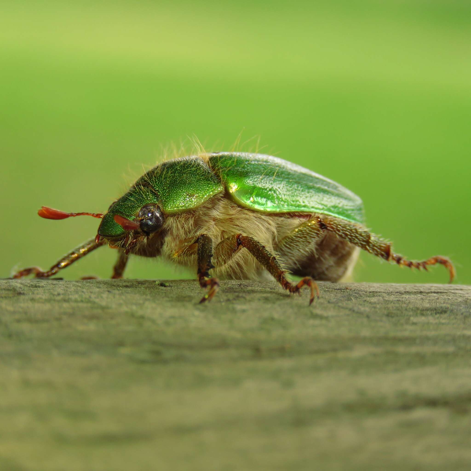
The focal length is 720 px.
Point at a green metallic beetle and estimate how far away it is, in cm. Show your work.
Location: (238, 221)
Edge pixels: (40, 214), (452, 264)
Size in the image = sqrt((452 - 40)**2 + (264 - 214)**2) = 415 px
Real size ~ 2.3 cm
Distance from the camera = focal length * real size / size in the image = 720 * 2.3 / 415 = 4.0 cm
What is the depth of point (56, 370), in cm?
2.5
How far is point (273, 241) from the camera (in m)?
0.043
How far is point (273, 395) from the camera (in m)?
0.025
